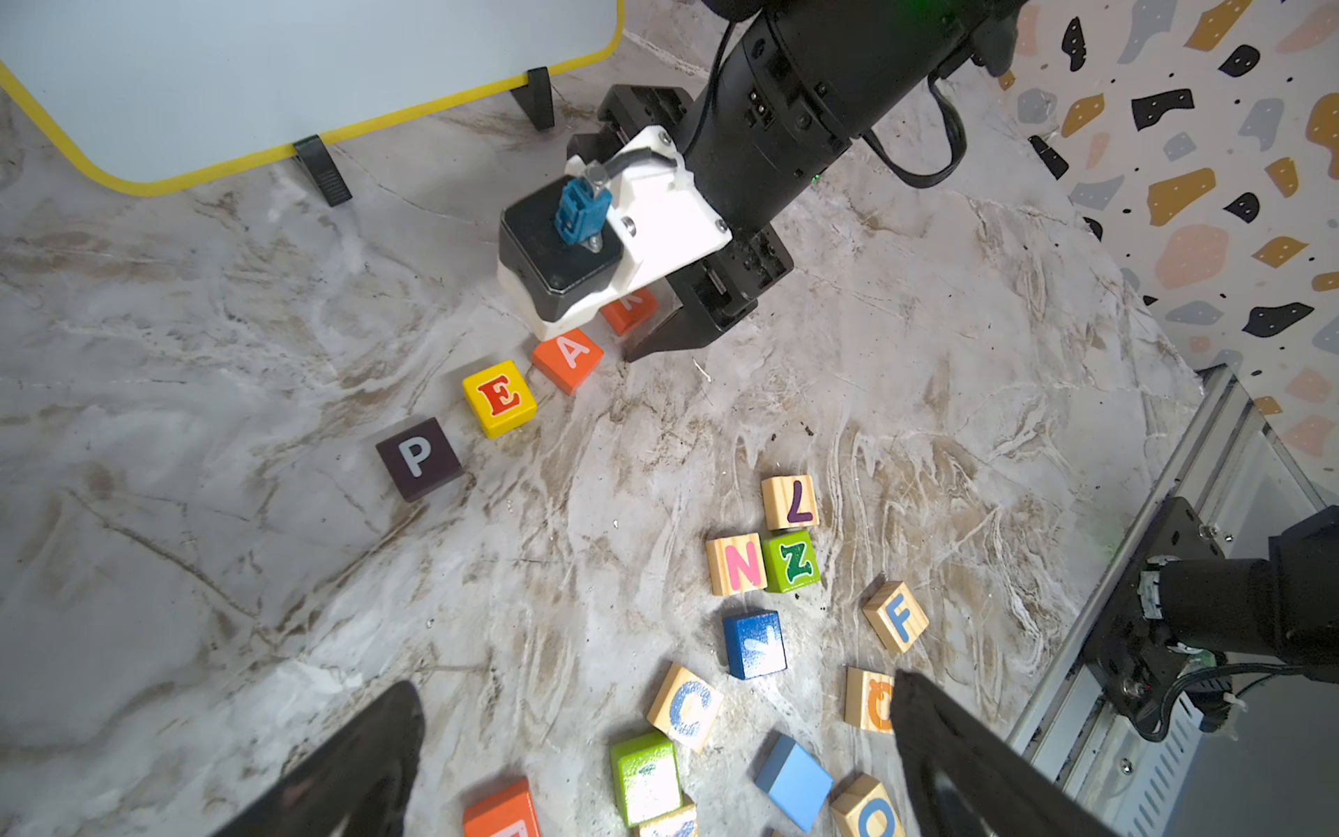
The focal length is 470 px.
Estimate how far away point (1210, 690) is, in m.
0.37
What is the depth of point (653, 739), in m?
0.24
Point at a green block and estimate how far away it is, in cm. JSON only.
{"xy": [644, 757], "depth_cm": 22.7}
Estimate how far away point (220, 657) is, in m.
0.20
